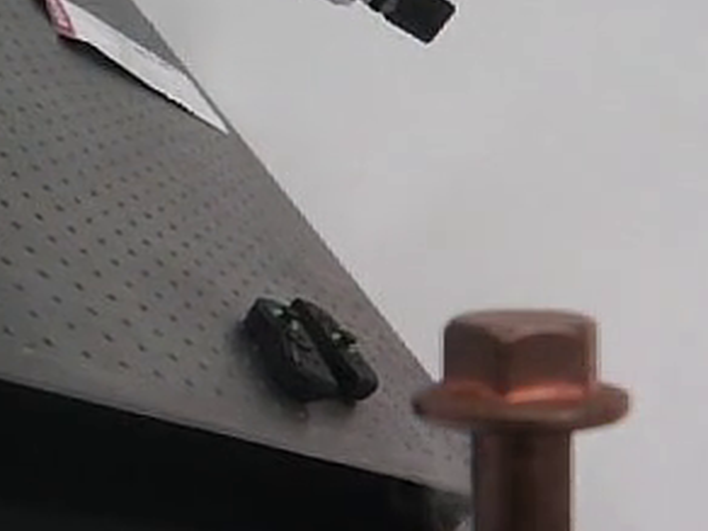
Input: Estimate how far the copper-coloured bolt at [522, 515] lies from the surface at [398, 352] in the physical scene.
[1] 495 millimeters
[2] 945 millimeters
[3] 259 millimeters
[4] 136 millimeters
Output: 2
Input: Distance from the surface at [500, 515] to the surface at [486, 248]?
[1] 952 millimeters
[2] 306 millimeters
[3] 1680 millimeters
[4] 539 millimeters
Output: 1
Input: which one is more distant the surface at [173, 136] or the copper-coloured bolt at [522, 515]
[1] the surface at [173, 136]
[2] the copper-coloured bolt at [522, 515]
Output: 1
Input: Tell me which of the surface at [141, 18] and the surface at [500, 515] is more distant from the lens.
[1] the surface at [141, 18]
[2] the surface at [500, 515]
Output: 1
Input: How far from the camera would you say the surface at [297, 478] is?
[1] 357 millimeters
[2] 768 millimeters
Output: 2
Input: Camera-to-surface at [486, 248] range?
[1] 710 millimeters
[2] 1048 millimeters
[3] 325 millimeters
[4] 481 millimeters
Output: 2
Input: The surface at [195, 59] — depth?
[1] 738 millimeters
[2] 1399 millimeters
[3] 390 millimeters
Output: 2
